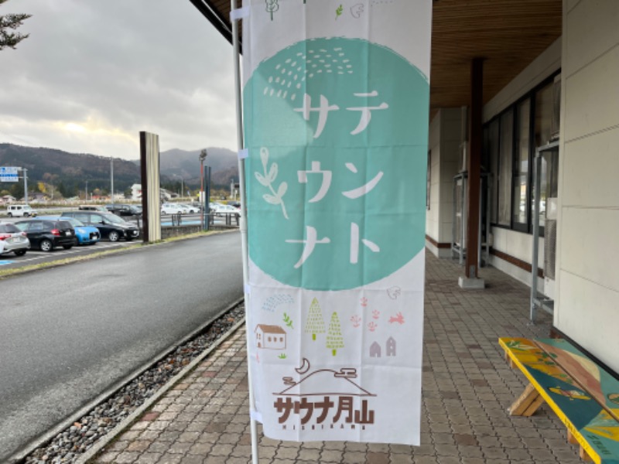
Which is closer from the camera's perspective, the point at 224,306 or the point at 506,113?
the point at 224,306

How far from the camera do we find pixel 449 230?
12.5 meters

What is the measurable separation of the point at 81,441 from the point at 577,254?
4376 mm

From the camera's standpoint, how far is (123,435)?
3275 millimetres

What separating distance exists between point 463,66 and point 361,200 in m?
7.15

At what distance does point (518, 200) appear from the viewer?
28.6 ft

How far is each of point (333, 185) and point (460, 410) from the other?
7.81 ft

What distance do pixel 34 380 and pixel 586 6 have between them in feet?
20.4

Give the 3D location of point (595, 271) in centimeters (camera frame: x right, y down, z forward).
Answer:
(234, 32, 366)

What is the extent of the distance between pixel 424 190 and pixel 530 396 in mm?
2152

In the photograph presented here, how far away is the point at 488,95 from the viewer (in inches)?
410

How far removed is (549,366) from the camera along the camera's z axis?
306cm

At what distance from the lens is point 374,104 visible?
2070 mm

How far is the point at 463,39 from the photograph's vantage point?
6.75 meters

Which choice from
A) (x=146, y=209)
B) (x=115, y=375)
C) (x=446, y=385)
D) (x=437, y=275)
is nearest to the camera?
(x=446, y=385)

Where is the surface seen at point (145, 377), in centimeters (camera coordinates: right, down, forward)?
(-171, 152, 467)

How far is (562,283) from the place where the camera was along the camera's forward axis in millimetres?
4312

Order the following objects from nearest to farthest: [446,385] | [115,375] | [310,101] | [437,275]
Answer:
[310,101] → [446,385] → [115,375] → [437,275]

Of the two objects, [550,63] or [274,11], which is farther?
[550,63]

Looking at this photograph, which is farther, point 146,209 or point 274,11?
point 146,209

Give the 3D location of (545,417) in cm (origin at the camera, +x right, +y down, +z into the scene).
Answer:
(176, 139, 334)

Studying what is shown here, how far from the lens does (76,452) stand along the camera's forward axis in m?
3.22

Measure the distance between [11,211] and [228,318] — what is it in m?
54.0
